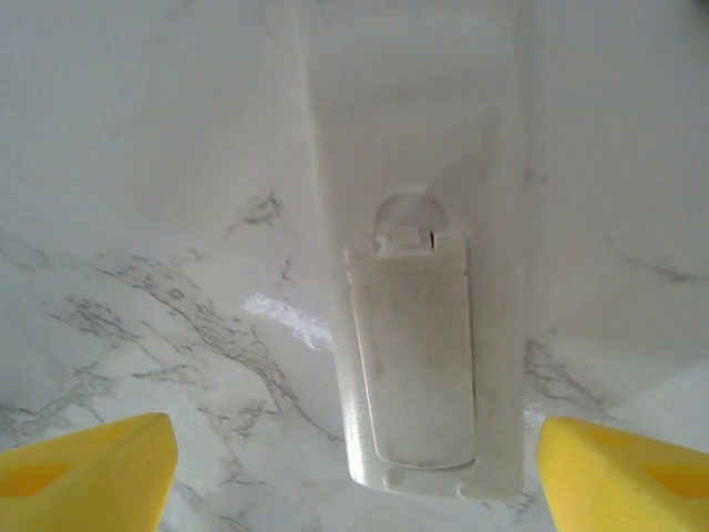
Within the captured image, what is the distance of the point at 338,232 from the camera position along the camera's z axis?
102 mm

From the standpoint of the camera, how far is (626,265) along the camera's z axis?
0.106 meters

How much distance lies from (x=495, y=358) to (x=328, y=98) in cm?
7.0

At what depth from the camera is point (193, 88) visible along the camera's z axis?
0.122 metres

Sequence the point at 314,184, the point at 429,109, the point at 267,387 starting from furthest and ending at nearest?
1. the point at 267,387
2. the point at 314,184
3. the point at 429,109

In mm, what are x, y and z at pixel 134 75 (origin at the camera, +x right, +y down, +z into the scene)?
(-64, -56, 126)

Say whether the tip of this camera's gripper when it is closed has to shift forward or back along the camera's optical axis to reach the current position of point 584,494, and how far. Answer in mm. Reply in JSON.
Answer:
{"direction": "back", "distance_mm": 17}

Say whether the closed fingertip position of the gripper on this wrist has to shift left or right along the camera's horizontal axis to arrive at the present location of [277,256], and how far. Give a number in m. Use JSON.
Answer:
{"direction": "left", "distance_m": 0.023}

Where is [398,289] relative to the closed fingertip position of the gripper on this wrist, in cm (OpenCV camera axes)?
(1.0, -3.1, 0.8)

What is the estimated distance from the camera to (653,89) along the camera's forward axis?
95 mm

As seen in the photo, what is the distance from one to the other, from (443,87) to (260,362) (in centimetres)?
10.0

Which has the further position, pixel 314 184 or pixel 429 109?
pixel 314 184

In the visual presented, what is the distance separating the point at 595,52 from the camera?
9.6 centimetres

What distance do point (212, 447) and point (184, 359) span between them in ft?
0.117

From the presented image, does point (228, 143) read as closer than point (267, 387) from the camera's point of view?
Yes

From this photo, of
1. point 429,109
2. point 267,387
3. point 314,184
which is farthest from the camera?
point 267,387

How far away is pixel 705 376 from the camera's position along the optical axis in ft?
0.357

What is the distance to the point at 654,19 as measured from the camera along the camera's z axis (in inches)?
3.60

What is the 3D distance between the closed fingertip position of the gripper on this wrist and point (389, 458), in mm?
26

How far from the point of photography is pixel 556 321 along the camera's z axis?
0.114 meters

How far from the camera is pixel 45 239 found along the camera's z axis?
15.2 cm

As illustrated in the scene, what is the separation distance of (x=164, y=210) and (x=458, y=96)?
0.312ft

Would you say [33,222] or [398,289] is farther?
[33,222]

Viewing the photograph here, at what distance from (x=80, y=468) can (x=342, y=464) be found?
9.5 cm

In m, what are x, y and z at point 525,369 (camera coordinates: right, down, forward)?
(0.048, 0.028, 0.121)

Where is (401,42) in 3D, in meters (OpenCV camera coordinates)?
(0.010, -0.046, 0.088)
